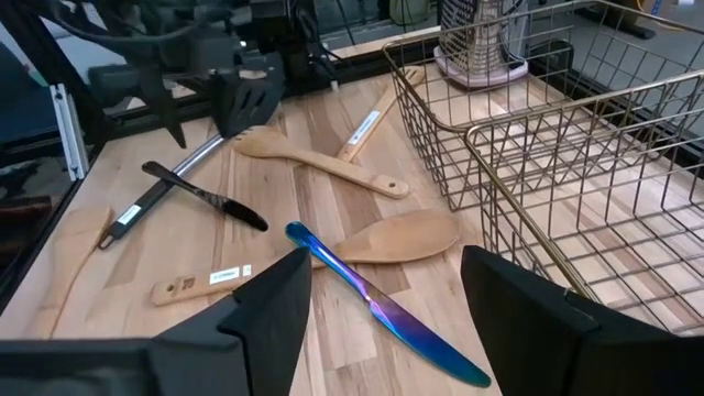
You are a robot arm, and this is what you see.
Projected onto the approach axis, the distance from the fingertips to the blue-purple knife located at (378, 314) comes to 14.7cm.
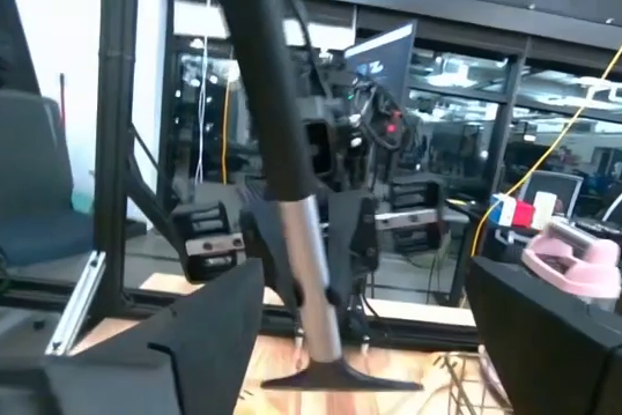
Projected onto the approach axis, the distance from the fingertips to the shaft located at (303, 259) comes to 5.2cm.
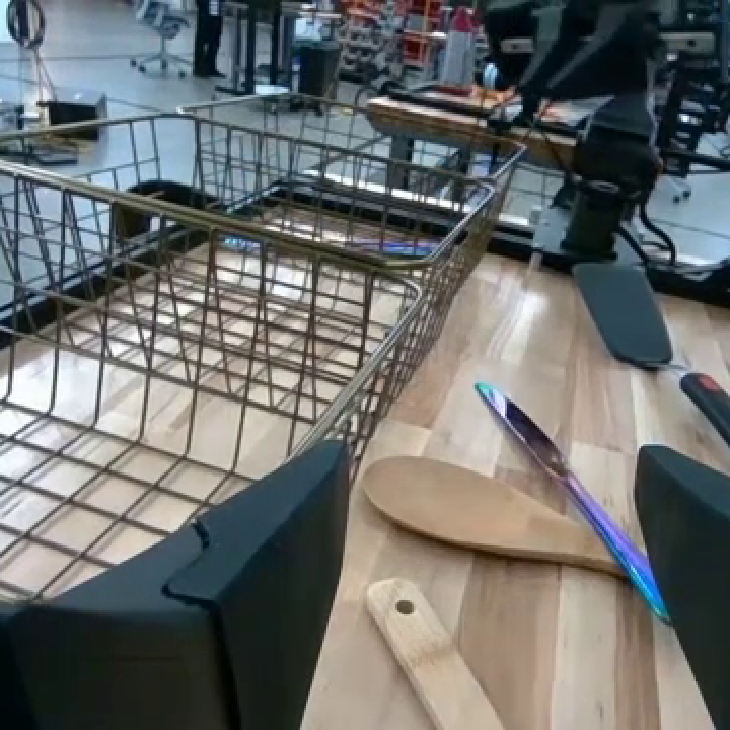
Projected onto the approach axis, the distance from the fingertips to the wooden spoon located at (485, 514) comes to 21.1cm.
